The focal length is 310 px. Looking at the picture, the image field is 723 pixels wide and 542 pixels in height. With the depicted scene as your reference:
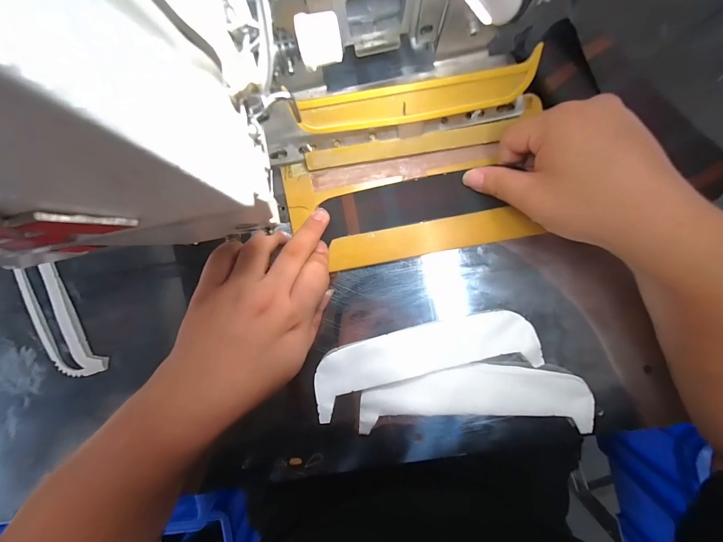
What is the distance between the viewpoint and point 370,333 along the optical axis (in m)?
0.288

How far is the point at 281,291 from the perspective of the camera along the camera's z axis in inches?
9.25

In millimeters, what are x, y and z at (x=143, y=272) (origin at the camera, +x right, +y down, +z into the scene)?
(-211, 2, 305)

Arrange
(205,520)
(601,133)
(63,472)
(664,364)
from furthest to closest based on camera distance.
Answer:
1. (205,520)
2. (664,364)
3. (63,472)
4. (601,133)

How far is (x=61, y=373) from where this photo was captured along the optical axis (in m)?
0.297

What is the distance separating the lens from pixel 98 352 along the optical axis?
0.301 metres

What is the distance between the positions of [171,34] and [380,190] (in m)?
0.205

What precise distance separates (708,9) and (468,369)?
36.0 centimetres

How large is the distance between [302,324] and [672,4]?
0.403m

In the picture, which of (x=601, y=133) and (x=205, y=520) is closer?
(x=601, y=133)

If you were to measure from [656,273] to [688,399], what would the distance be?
0.424ft

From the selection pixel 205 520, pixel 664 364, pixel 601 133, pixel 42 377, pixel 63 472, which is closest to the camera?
pixel 601 133

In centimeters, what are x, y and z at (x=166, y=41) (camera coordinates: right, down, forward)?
(-4.8, -5.6, 7.7)

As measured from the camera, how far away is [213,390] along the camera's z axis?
211mm

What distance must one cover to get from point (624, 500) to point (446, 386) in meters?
0.507

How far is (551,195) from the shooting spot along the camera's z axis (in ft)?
0.697

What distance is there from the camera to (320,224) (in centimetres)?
26.6

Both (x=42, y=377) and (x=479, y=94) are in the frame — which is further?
(x=42, y=377)

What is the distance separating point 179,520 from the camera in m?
0.481

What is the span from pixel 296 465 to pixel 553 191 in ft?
1.310

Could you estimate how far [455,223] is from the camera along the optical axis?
0.899 feet

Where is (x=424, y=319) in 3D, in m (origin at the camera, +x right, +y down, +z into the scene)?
(0.057, 0.044, 0.287)

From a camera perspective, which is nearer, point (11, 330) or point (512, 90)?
point (512, 90)
